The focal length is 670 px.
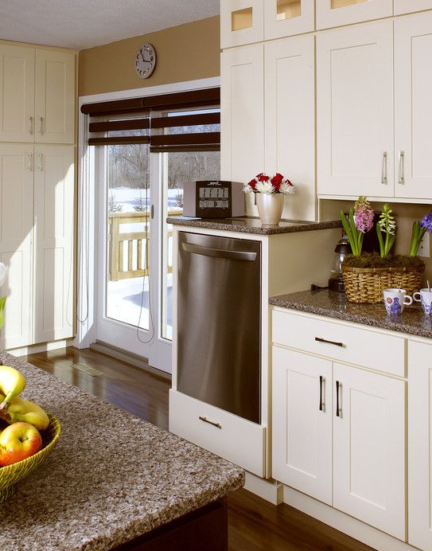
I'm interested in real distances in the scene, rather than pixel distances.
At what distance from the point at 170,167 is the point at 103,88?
36.2 inches

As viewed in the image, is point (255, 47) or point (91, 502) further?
point (255, 47)

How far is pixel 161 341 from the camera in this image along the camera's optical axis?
4.97m

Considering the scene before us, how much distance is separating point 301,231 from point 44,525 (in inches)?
84.4

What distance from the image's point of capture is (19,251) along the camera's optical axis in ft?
17.3

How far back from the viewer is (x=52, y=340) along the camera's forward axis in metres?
5.57

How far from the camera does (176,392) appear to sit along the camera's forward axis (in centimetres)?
361

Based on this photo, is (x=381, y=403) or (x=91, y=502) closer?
(x=91, y=502)

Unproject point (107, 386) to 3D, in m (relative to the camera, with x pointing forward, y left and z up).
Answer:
(4.69, 0.75, -0.77)

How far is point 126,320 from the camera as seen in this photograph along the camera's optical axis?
5.36 metres

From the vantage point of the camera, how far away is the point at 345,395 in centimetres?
268

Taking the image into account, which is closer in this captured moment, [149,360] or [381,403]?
[381,403]

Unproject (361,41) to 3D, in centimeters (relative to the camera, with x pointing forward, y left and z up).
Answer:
(292, -63, 101)

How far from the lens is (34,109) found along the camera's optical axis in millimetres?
5255

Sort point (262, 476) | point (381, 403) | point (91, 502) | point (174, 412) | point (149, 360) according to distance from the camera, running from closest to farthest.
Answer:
point (91, 502), point (381, 403), point (262, 476), point (174, 412), point (149, 360)

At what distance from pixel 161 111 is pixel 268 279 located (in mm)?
2160

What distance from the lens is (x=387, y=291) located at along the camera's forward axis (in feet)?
8.66

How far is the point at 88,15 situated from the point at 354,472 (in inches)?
124

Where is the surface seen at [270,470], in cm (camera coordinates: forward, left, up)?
(305, -25, -90)

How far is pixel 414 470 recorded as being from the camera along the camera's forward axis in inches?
95.6

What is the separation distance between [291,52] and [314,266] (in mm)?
1025

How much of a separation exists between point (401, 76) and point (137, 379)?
2.93 m

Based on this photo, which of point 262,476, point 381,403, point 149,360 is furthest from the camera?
point 149,360
